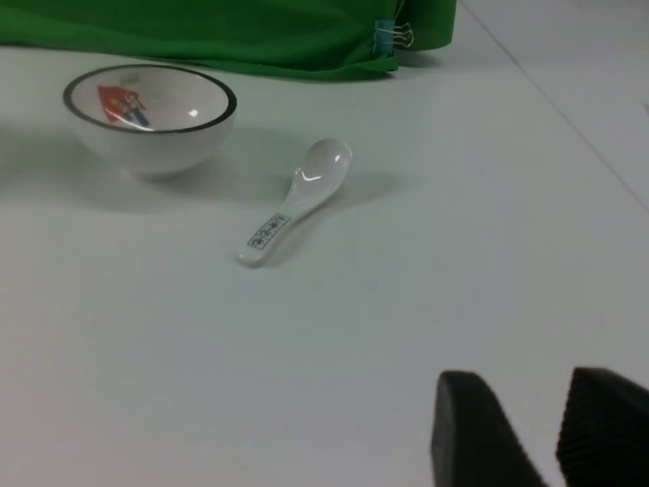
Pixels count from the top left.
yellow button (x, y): not found
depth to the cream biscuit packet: not found
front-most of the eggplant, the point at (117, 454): not visible
viewer distance to the blue clip: 622 mm
